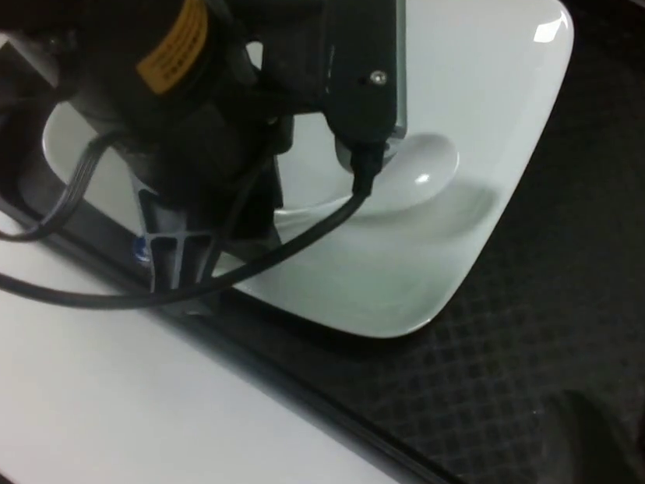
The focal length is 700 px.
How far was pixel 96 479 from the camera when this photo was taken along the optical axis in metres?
0.34

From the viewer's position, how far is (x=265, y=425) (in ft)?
1.15

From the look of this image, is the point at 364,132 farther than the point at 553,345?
No

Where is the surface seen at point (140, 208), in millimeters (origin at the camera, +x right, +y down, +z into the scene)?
(-73, -13, 290)

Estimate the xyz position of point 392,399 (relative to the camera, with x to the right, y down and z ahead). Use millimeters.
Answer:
(35, 79, 350)

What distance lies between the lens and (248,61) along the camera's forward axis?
0.872 feet

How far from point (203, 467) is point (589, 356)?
0.20 meters

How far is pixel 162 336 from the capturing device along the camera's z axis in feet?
1.22

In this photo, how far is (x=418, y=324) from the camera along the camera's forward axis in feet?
1.14

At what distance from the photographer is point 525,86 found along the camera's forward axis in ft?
1.29

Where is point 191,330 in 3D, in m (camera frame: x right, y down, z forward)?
(-0.067, 0.045, 0.367)

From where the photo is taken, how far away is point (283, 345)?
1.188 ft

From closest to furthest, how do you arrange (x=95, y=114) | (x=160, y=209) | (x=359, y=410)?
1. (x=95, y=114)
2. (x=160, y=209)
3. (x=359, y=410)

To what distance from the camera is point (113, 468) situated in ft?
1.13

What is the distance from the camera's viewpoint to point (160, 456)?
347mm

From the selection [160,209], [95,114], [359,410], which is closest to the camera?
[95,114]

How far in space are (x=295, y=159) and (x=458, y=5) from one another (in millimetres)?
138

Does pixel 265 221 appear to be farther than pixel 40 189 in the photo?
No

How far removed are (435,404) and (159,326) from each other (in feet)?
0.48

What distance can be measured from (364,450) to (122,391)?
12.5 centimetres

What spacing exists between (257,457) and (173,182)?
148 mm

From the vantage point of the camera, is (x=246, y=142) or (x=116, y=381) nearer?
(x=246, y=142)

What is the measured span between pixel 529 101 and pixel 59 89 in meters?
0.26
